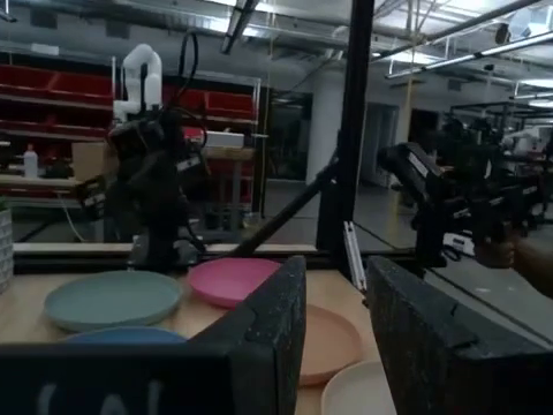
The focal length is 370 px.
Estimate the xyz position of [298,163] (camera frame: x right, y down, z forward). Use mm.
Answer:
(302, -578, 4880)

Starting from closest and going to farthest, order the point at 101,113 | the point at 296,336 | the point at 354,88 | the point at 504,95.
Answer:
the point at 296,336, the point at 354,88, the point at 101,113, the point at 504,95

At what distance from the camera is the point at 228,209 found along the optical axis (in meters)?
3.197

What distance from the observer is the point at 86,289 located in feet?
2.014

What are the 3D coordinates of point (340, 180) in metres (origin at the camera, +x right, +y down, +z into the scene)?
(0.138, -0.058, 0.791)

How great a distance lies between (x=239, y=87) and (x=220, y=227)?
1.668m

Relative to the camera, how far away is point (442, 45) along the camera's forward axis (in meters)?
4.496

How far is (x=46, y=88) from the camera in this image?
11.615 feet

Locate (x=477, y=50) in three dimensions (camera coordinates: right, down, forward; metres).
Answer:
(2.475, -1.939, 4.382)

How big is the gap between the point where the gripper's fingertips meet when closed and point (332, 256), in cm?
73.6

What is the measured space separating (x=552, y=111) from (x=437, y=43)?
1.603 m

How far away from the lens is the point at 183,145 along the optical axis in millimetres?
537

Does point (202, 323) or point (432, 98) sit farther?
point (432, 98)

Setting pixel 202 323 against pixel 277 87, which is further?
pixel 277 87

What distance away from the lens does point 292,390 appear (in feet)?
0.256

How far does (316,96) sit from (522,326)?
138.54 inches

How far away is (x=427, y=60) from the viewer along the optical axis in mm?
4547

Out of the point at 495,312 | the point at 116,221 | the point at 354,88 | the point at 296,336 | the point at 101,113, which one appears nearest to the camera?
the point at 296,336

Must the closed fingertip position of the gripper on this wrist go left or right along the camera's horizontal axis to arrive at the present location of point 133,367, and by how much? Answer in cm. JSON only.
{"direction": "left", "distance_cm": 3.3}

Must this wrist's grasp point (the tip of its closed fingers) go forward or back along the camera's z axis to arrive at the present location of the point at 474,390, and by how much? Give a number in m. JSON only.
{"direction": "back", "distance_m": 0.059}

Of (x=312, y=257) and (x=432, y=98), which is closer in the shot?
(x=312, y=257)

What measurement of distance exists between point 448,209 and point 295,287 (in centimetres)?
82.1

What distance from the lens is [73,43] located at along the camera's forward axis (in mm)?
4488

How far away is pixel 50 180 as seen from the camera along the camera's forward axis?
2488 mm

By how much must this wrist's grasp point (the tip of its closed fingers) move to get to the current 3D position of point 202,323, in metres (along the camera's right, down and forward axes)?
(-0.126, 0.147, 0.439)

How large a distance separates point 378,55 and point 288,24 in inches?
46.84

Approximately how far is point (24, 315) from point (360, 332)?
1.559 ft
